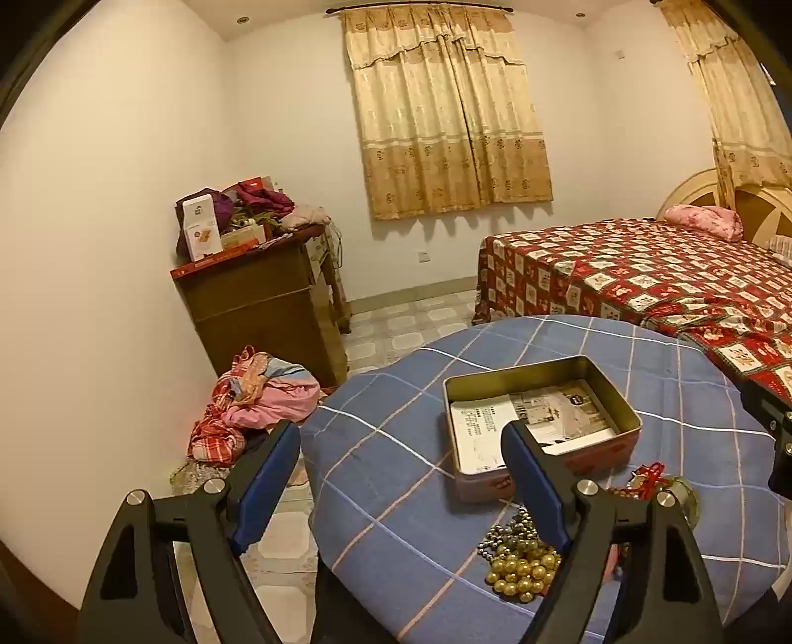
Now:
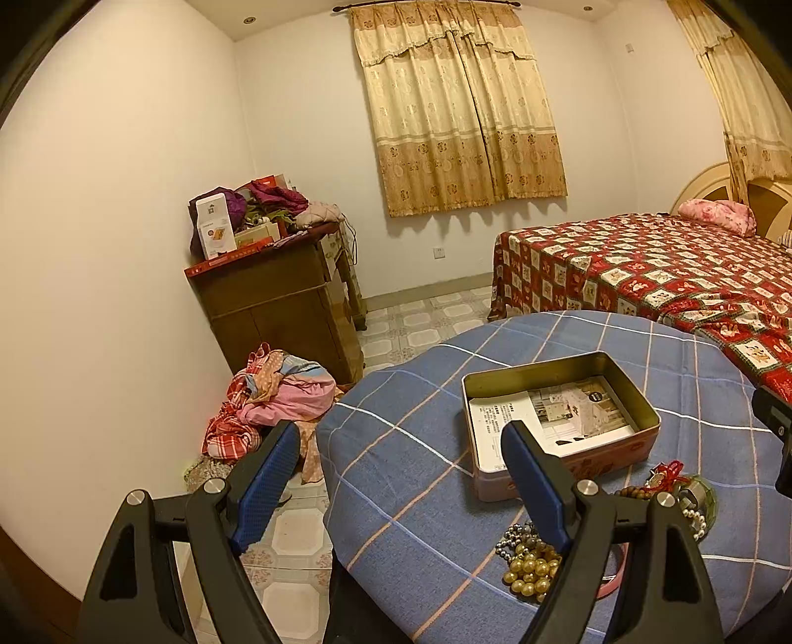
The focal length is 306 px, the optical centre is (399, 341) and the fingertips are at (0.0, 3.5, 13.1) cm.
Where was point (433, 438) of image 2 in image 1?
[415, 440]
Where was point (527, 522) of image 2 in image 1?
[509, 523]
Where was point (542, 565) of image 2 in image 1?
[523, 565]
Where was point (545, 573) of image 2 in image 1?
[527, 573]
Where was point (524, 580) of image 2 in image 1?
[507, 580]
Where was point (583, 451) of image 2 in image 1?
[564, 453]
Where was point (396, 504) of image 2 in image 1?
[378, 505]
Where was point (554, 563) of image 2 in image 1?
[535, 563]
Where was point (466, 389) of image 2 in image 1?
[448, 392]
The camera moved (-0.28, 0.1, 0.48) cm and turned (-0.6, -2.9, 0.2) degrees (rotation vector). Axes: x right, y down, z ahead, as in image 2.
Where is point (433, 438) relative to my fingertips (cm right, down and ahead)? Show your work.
Match in image 1: (415, 440)
Lens distortion: small
Corrected for the turn = (415, 440) rotated by (0.6, 2.9, -0.2) degrees = (431, 437)
Parallax in x = 431 - 433 = -2 px, too small to triangulate
Depth by eye ~ 33.9 cm
Right of the camera ~ 3.9 cm
Down from the camera ~ 11.2 cm
Offset = (right, down, depth) - fingertips = (3.9, 11.2, 33.9) - (0.0, 3.5, 13.1) = (3.9, 7.7, 20.8) cm
If I closed now, would that point be between the fingertips? no
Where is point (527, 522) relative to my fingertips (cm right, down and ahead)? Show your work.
Match in image 1: (509, 523)
Lens distortion: too large to triangulate
Depth by eye ~ 21.7 cm
Right of the camera ~ 11.3 cm
Down from the camera ~ 16.0 cm
Offset = (right, down, depth) - fingertips = (11.3, 16.0, 21.7) - (0.0, 3.5, 13.1) = (11.3, 12.5, 8.6) cm
If I closed now, would that point be between the fingertips? no
